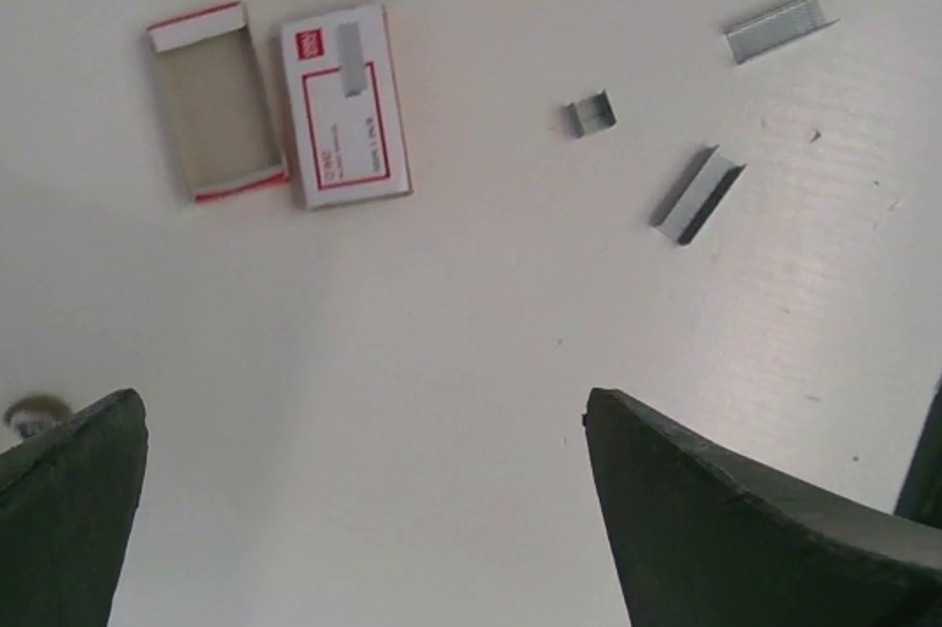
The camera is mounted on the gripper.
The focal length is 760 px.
the open red-and-white little box at (221,105) approach depth from the fingertips:
162 millimeters
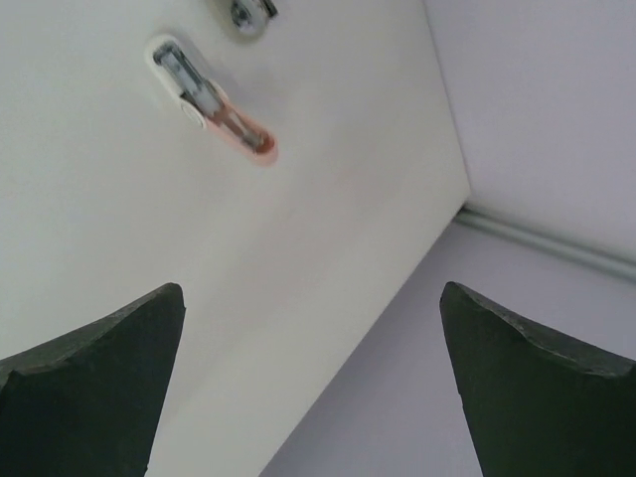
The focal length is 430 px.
the opened stapler at (211,99) approach depth from the fingertips:
191 millimeters
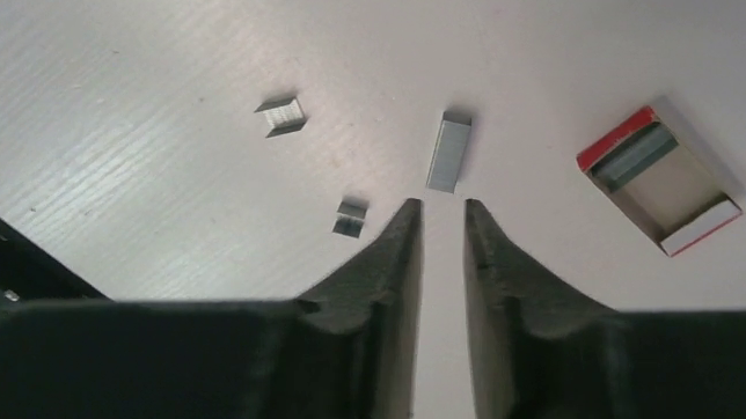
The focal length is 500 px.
the staples at (450,151) approach depth from the fingertips:
55 millimeters
